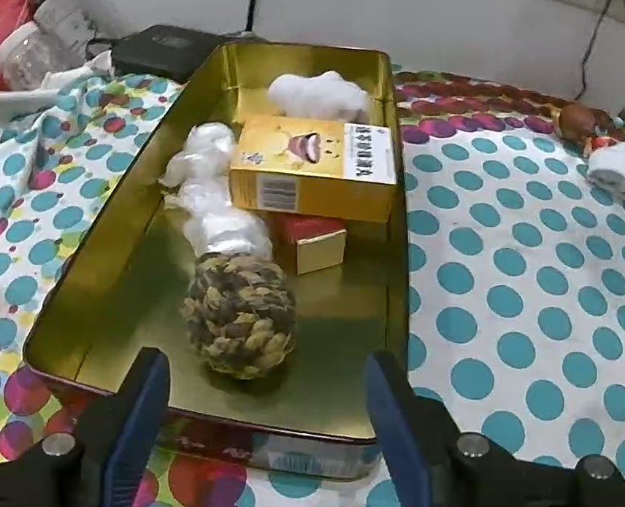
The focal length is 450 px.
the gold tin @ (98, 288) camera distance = 0.21 m.
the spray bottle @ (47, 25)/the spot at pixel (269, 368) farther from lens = The spray bottle @ (47, 25).
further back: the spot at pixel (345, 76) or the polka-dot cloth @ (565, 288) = The spot at pixel (345, 76).
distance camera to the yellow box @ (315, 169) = 0.22 m.
